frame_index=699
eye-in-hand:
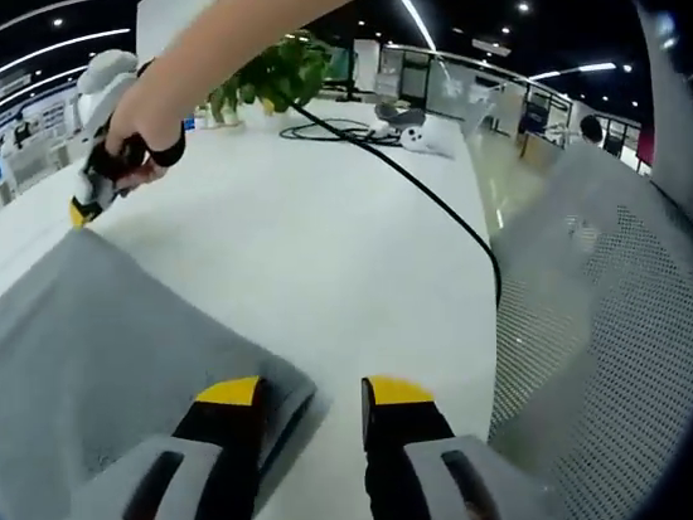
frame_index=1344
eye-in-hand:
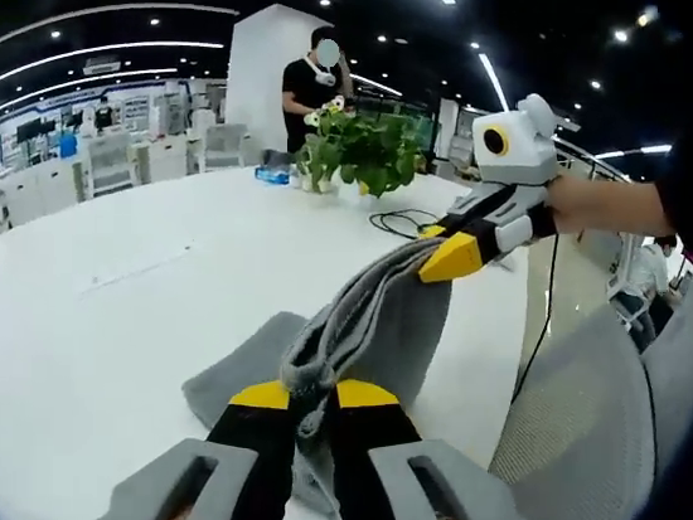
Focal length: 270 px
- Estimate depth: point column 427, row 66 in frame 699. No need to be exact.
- roughly 490 cm
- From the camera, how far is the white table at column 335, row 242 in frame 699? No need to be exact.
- roughly 25 cm
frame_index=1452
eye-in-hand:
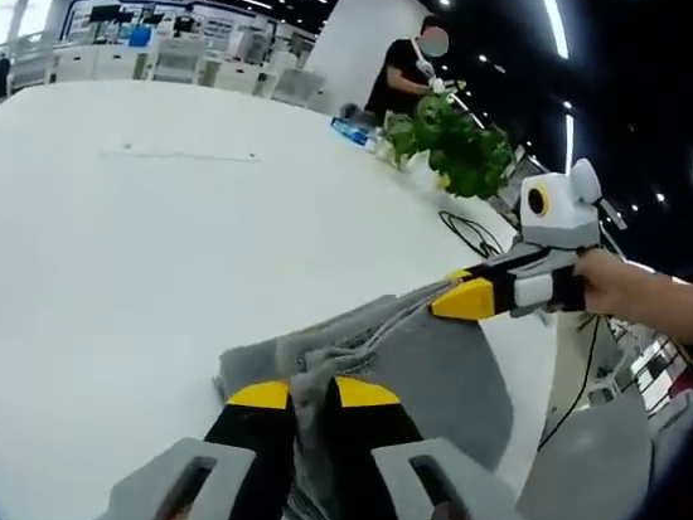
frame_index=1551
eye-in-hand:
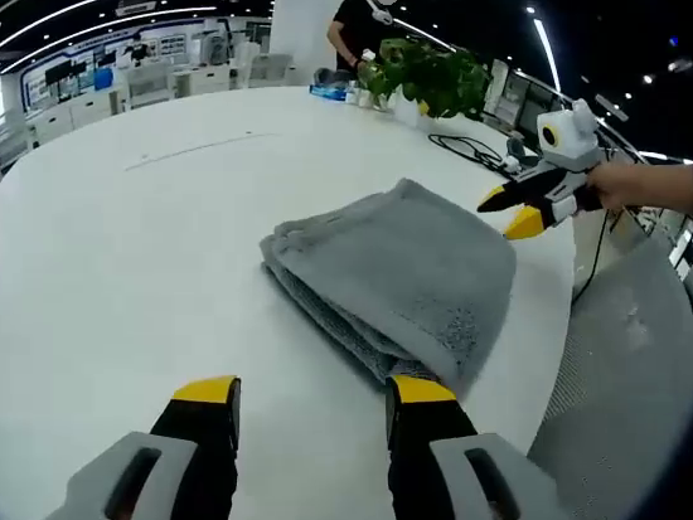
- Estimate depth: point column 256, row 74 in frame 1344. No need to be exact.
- roughly 265 cm
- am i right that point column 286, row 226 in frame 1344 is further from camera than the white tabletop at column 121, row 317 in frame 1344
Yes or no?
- yes
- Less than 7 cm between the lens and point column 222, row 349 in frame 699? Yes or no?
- no
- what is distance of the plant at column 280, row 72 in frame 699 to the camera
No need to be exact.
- roughly 53 cm
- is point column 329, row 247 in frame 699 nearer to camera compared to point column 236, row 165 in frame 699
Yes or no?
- yes
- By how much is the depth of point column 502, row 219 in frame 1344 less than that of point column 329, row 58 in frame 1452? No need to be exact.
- 254 cm
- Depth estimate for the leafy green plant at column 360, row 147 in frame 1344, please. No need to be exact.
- roughly 69 cm
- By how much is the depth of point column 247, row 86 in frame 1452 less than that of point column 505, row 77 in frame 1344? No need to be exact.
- 125 cm
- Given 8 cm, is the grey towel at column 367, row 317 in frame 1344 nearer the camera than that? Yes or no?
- no
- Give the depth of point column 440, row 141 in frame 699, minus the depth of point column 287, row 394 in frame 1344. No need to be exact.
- 47 cm
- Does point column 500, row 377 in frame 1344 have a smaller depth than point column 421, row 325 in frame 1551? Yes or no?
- no
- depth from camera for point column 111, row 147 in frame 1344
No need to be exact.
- roughly 158 cm
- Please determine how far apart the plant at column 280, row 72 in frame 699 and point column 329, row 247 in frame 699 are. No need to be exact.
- roughly 55 cm
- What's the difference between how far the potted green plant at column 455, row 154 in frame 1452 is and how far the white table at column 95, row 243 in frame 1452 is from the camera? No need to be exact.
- roughly 47 cm
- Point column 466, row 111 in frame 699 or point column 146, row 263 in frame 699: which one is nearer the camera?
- point column 146, row 263 in frame 699
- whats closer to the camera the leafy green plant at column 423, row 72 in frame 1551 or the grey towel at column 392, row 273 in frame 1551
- the grey towel
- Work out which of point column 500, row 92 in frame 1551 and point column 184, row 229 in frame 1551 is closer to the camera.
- point column 184, row 229 in frame 1551
